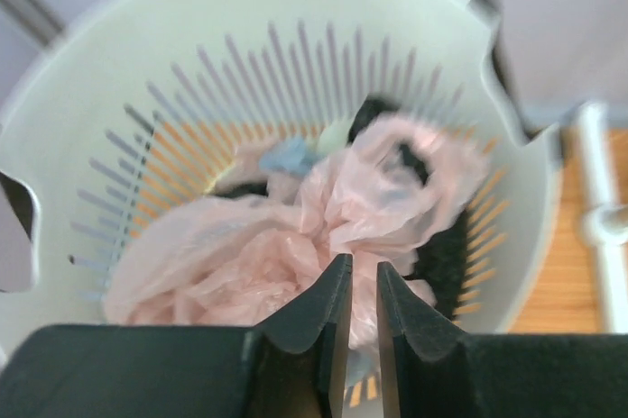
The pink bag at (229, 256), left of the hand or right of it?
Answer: left
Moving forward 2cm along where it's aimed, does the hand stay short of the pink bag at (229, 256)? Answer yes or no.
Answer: yes
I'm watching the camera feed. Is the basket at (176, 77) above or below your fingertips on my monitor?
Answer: above
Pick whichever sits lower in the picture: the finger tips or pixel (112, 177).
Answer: the finger tips
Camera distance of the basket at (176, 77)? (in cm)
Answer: roughly 34.4cm
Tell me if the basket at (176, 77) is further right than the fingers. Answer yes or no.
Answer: no
